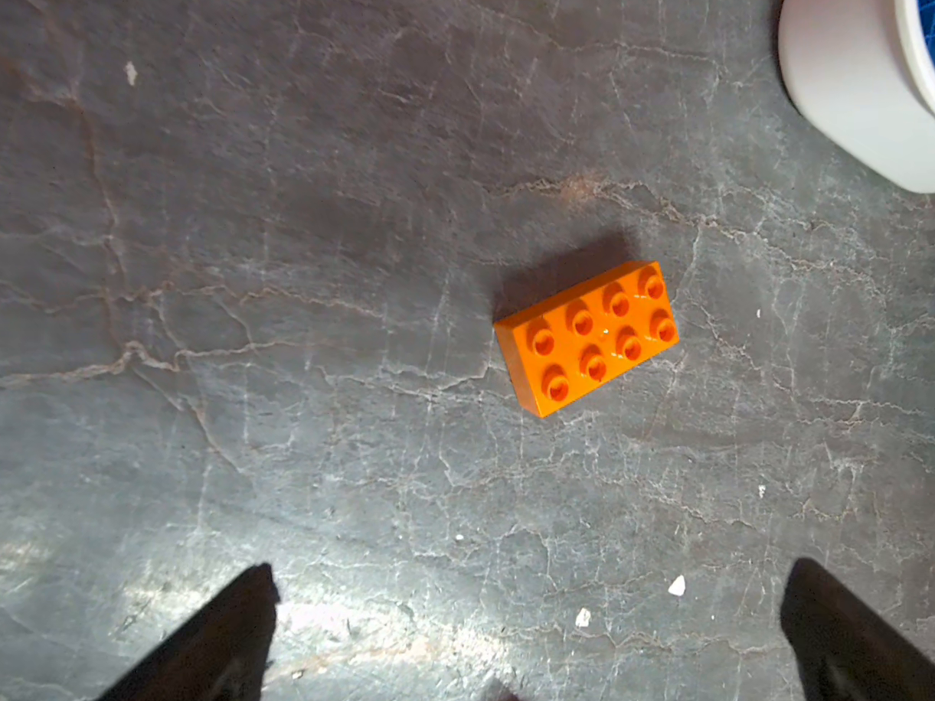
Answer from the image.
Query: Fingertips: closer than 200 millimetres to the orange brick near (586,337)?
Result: Yes
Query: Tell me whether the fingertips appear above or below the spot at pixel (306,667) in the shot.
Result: Above
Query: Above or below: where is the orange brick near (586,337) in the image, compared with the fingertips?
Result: Above
